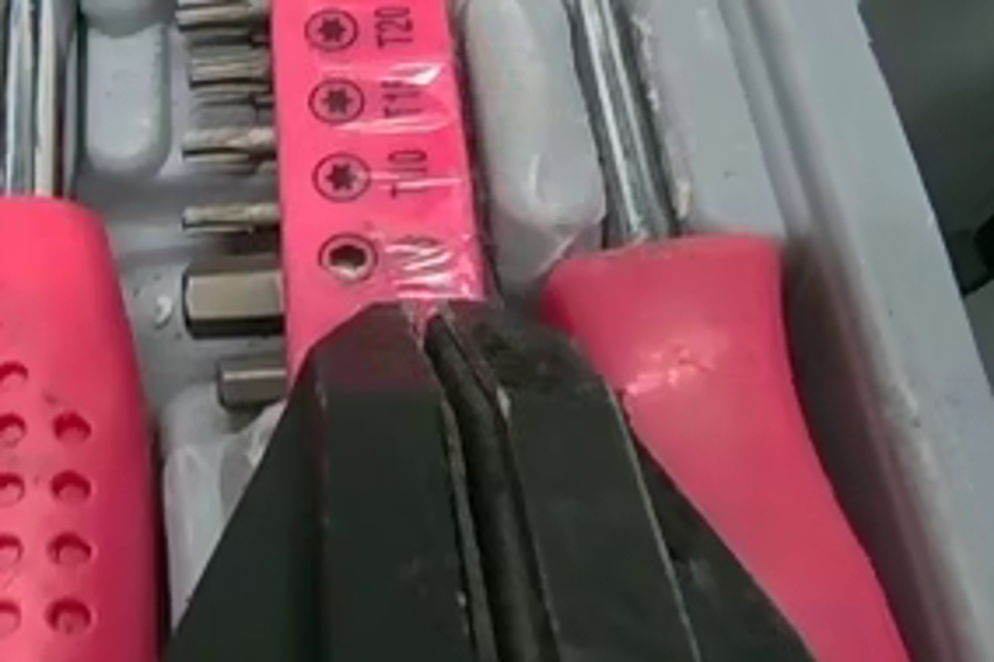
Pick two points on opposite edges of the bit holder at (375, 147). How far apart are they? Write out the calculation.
Real span: about 1.5 cm
Edges: (277, 158), (462, 138)
Span in pixels = sqrt((462 - 277)^2 + (158 - 138)^2) = 186 px
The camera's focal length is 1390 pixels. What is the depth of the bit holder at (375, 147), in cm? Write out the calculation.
Depth = focal length * real span / span in pixels = 1390 * 1.5 / 186 = 11.2 cm
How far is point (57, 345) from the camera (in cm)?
10.6
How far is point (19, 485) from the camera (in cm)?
10.1
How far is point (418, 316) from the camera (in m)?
0.104
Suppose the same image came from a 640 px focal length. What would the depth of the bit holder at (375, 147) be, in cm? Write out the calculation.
Depth = focal length * real span / span in pixels = 640 * 1.5 / 186 = 5.2 cm
